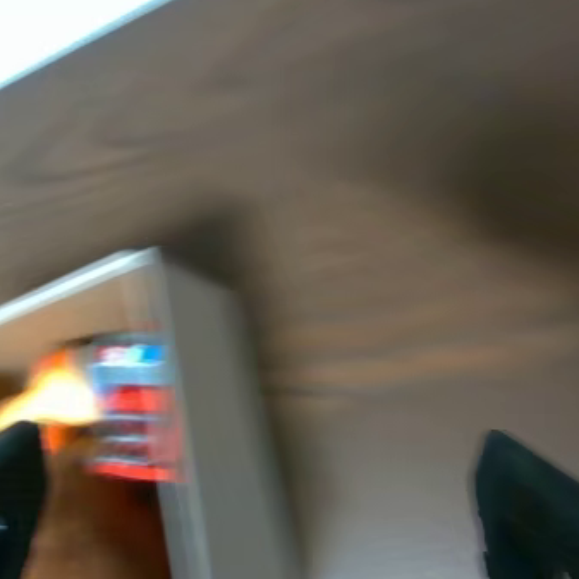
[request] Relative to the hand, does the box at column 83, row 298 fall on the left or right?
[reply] Left.
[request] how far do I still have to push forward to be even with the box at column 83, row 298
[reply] About 19.1 centimetres.
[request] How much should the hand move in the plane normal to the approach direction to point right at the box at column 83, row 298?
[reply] Left by 9.1 centimetres and down by 6.7 centimetres.
